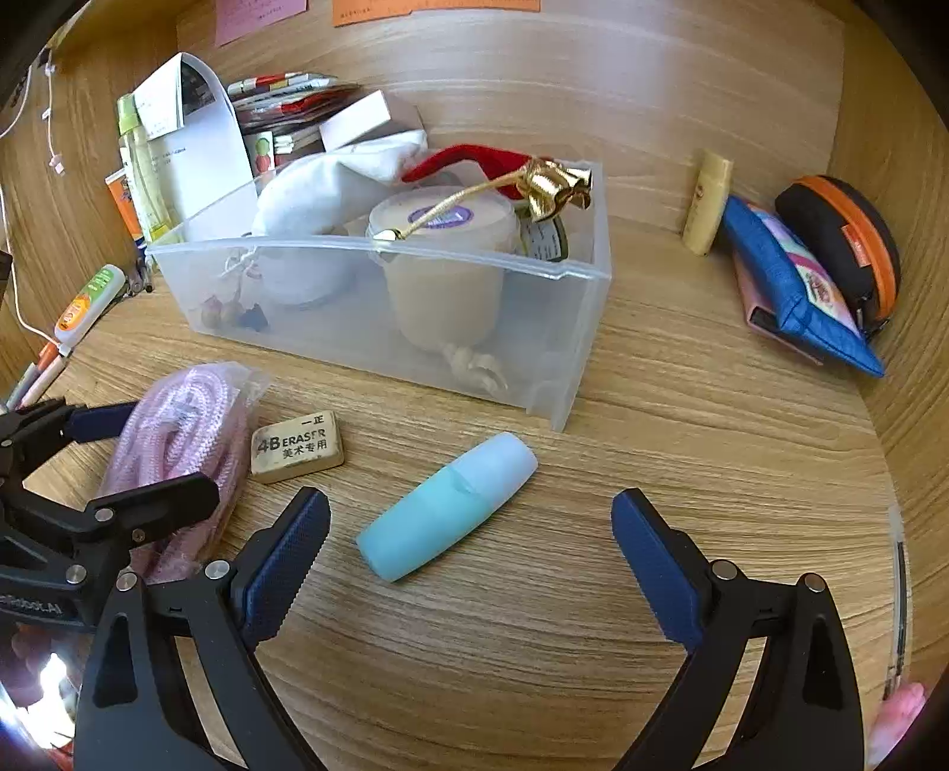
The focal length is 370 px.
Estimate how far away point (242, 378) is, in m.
0.14
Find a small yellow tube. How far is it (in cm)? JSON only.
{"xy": [706, 201], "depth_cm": 24.0}
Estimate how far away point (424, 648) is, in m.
0.10
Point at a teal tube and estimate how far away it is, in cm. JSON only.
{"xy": [447, 503], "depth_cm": 11.9}
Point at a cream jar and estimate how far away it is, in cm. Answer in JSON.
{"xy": [444, 266], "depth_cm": 11.2}
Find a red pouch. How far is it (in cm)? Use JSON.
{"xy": [501, 164], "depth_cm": 13.7}
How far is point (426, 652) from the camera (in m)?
0.10
